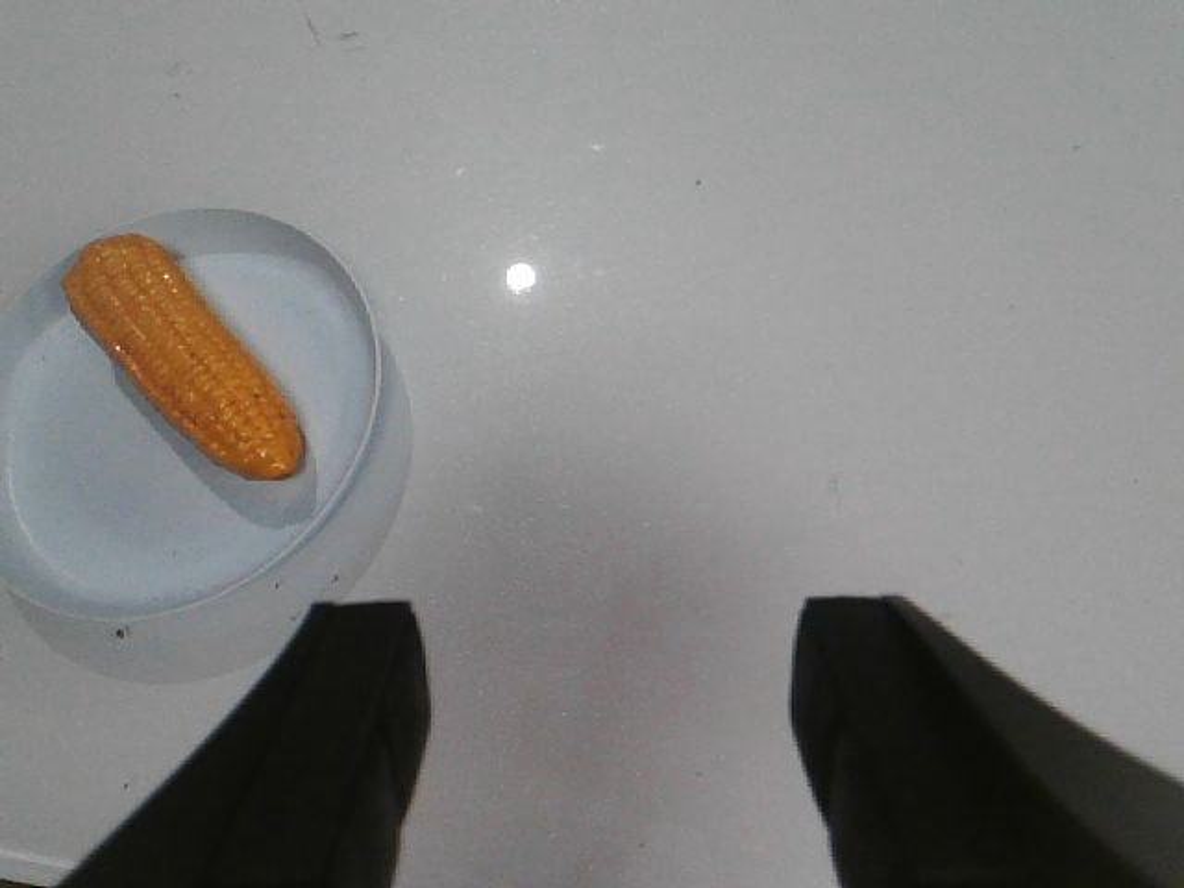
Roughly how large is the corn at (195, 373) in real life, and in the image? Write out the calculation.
True size ~ 12.9 cm
Edge pixels: (90, 245), (280, 477)
Size in the image = sqrt((280 - 90)**2 + (477 - 245)**2) = 300 px
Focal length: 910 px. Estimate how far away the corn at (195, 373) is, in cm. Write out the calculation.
Depth = focal length * true size / size in the image = 910 * 12.9 / 300 = 39.1 cm
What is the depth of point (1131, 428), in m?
0.352
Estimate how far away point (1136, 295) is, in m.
0.371
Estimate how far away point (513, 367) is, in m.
0.390
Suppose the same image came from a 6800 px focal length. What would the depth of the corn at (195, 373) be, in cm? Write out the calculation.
Depth = focal length * true size / size in the image = 6800 * 12.9 / 300 = 292.4 cm
